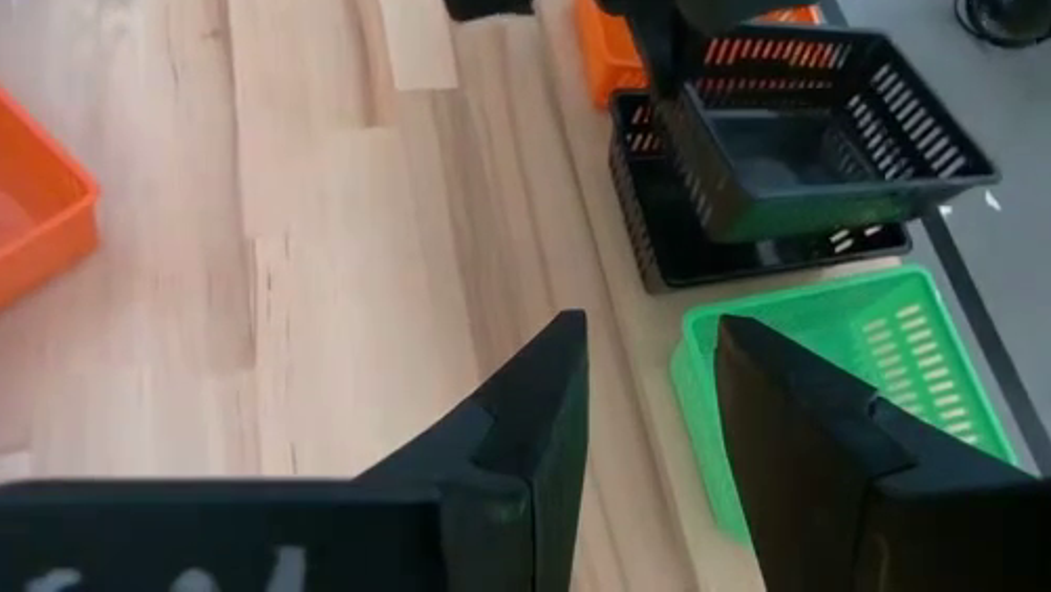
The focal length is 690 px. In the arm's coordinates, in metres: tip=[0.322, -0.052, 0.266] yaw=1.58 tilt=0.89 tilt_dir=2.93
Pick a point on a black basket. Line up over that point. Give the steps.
Black basket: at (680, 259)
Where the gripper would land: (467, 511)
Offset right in the picture ≈ 0.097 m
Offset up in the picture ≈ 0.125 m
Picture right, in the arm's axes = (cos(yaw), sin(yaw)) = (cos(1.58), sin(1.58)) = (-0.009, 1.000)
Picture up, in the arm's axes = (-sin(yaw), cos(yaw)) = (-1.000, -0.009)
Move = offset right · picture right + offset up · picture up = 0.097 · (-0.009, 1.000) + 0.125 · (-1.000, -0.009) = (-0.126, 0.096) m
Goal = tip + move = (0.322, -0.052) + (-0.126, 0.096) = (0.196, 0.044) m
Length of the move = √((-0.126)² + 0.096²) = 0.158 m
Lined up before the move (within 0.02 m)? 0.158 ≥ 0.02, so no
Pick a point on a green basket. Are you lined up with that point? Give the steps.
Green basket: at (867, 320)
Where the gripper would land: (467, 511)
Offset right in the picture ≈ 0.210 m
Offset up in the picture ≈ 0.101 m
Picture right, in the arm's axes = (cos(yaw), sin(yaw)) = (cos(1.58), sin(1.58)) = (-0.009, 1.000)
Picture up, in the arm's axes = (-sin(yaw), cos(yaw)) = (-1.000, -0.009)
Move = offset right · picture right + offset up · picture up = 0.210 · (-0.009, 1.000) + 0.101 · (-1.000, -0.009) = (-0.103, 0.209) m
Goal = tip + move = (0.322, -0.052) + (-0.103, 0.209) = (0.219, 0.157) m
Length of the move = √((-0.103)² + 0.209²) = 0.233 m
Lined up (within 0.02 m)? 0.233 ≥ 0.02, so no
